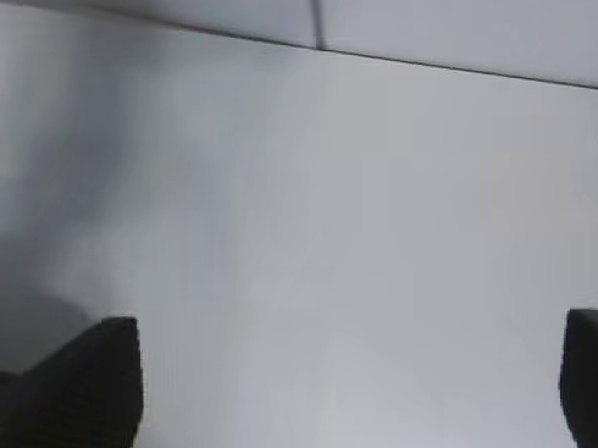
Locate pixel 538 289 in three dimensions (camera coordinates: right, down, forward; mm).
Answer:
(155, 43, 400)

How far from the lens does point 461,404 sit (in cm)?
38.6

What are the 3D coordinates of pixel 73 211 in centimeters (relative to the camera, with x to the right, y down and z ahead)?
(-14.9, -0.8, 42.8)

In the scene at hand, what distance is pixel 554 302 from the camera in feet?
1.308

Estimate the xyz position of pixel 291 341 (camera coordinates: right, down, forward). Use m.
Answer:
(-0.005, 0.073, 0.397)

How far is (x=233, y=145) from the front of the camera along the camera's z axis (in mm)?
430

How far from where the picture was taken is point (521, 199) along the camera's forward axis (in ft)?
1.358

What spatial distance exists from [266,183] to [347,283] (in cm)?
8.6

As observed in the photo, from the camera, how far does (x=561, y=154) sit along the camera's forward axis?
1.385ft

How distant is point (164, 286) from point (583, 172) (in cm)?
29.1

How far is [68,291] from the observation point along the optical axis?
0.418 metres

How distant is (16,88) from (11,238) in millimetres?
106

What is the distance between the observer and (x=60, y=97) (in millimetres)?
445

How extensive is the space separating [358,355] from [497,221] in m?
0.128

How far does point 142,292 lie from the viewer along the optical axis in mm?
412

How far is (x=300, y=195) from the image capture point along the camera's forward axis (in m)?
0.418

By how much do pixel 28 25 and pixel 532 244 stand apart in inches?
15.16

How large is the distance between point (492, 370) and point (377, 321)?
0.077 m
